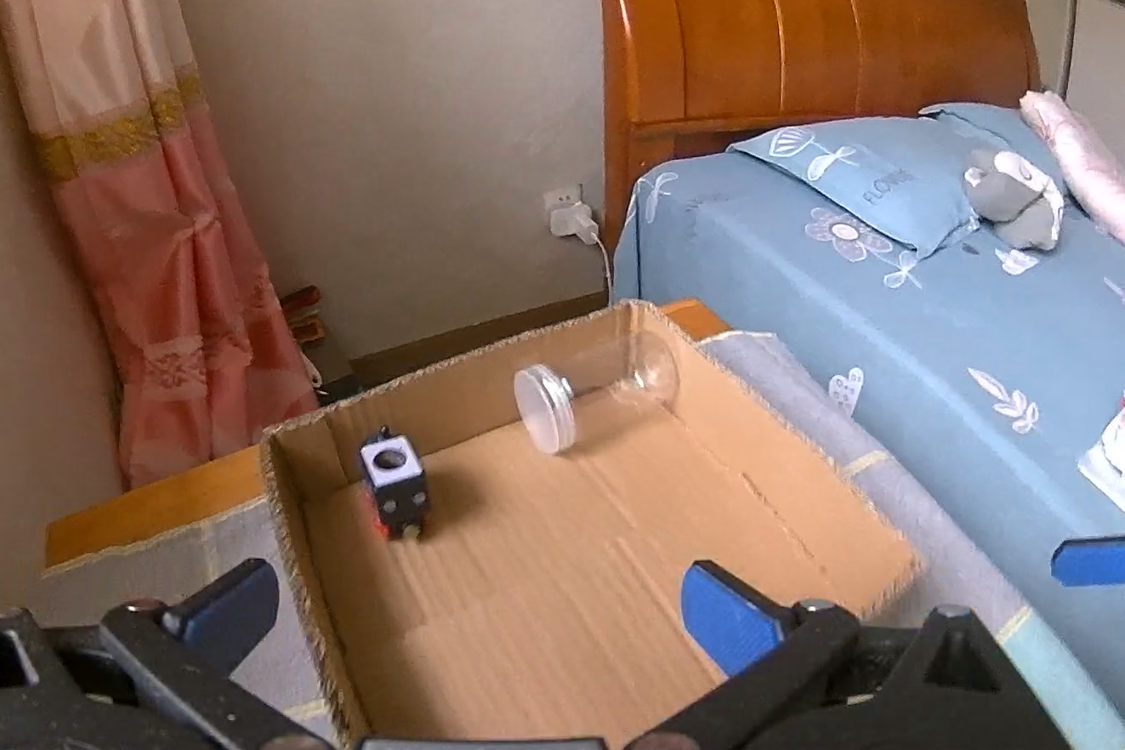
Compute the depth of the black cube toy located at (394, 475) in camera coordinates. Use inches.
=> 12.4in
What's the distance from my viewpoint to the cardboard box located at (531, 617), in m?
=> 0.302m
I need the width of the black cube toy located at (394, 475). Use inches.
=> 1.2in
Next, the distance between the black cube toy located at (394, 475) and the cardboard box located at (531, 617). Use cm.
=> 9.9cm
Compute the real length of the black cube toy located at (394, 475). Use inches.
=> 2.4in
